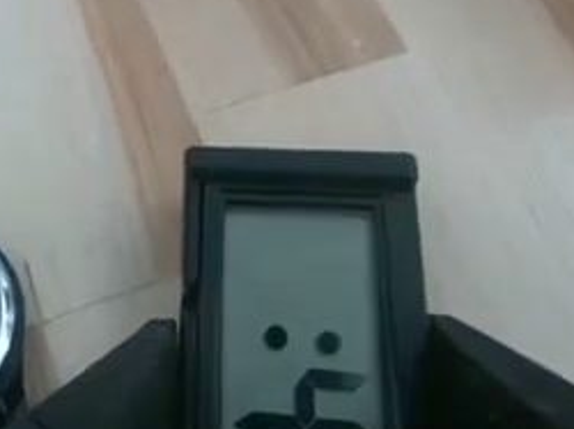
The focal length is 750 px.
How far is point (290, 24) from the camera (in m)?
0.122
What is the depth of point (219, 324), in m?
0.098
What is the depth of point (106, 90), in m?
0.115
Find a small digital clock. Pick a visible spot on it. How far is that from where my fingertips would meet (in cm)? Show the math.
Where the fingertips would meet: at (305, 350), depth ≈ 11.0 cm
Small digital clock: at (304, 363), depth ≈ 9.6 cm
Forward = object depth - fingertip depth = 9.6 - 11.0 = -1.4 cm
Right of the fingertips ≈ -0.1 cm
Down from the fingertips ≈ 0.0 cm
Straight-line distance = √(forward² + right² + down²) = √((-1.4)² + (-0.1)² + 0.0²) = 1.4 cm
